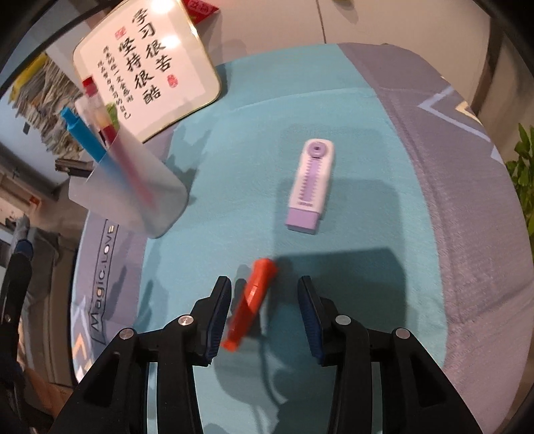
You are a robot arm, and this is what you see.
A gripper closing on the orange pen located at 264,268 needs an opening of about 1.3 centimetres.
The camera is separated from the orange pen located at 264,268 by 12.6 centimetres.
